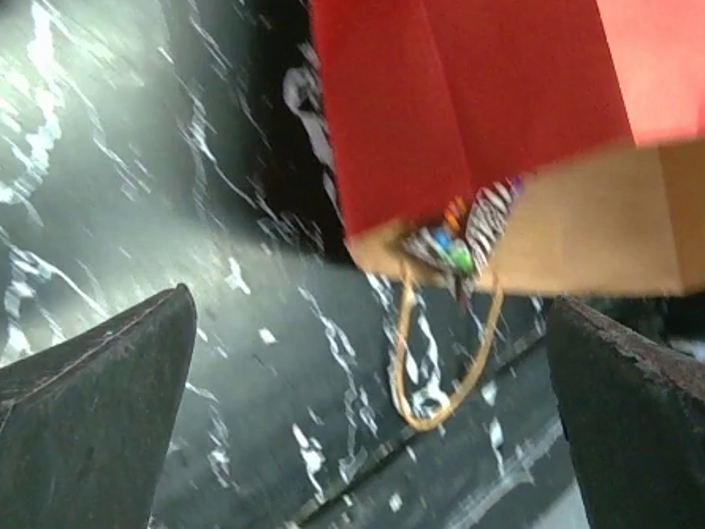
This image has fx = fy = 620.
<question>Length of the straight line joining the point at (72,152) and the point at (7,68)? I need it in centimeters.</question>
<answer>3.9 centimeters</answer>
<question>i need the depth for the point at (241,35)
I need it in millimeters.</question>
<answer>290 millimeters</answer>
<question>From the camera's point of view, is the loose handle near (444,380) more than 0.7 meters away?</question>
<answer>No</answer>
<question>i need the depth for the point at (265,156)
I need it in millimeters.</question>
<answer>303 millimeters</answer>
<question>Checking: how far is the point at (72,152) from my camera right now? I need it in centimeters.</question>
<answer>25.2 centimeters</answer>
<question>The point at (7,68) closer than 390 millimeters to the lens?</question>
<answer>Yes</answer>
